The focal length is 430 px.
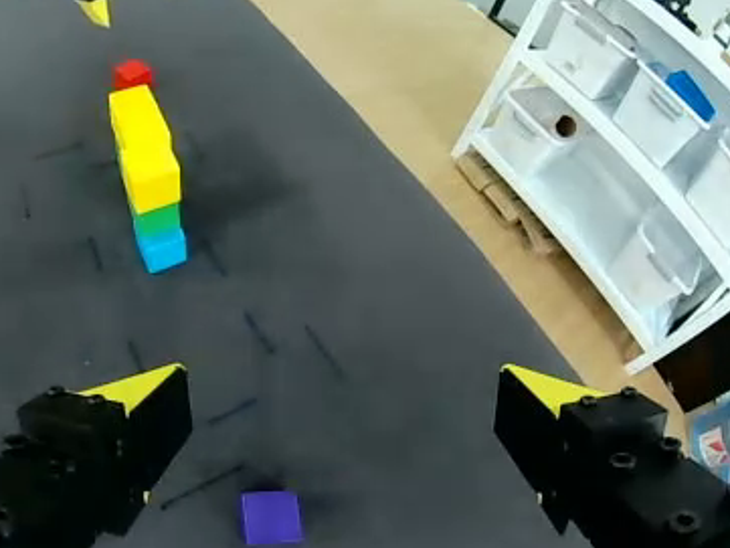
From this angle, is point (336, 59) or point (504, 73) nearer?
point (504, 73)

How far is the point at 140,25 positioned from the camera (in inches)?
17.05

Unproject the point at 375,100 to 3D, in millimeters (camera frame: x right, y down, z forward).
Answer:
(45, -748, 1737)

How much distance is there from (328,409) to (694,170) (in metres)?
1.443

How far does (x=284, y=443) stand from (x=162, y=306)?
12.3cm

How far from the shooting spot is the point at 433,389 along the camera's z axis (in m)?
0.304

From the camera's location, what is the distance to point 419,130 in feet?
5.597

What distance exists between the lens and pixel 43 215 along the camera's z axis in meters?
0.269

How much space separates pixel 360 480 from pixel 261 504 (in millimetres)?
74

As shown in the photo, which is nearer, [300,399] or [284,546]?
[284,546]

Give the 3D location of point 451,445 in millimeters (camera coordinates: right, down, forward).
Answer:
(61, 123, 283)

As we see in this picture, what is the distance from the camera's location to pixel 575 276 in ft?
5.017

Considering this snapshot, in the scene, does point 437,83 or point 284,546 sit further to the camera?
point 437,83

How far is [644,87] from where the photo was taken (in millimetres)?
973

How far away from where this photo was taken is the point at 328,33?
6.363 ft

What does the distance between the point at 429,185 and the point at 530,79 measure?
588 mm

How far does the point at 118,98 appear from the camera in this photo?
0.239 metres
